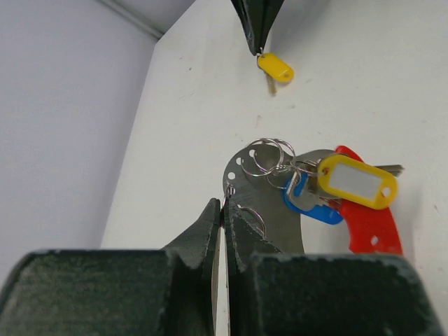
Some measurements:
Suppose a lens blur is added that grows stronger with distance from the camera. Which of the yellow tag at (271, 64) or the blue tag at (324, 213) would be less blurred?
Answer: the blue tag
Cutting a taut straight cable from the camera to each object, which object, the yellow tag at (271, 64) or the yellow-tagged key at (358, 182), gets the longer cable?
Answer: the yellow tag
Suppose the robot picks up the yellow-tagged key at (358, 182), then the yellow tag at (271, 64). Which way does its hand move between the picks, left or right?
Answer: left
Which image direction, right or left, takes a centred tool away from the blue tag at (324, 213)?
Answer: left
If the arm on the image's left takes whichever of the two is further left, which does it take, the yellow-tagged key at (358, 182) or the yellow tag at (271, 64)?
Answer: the yellow tag
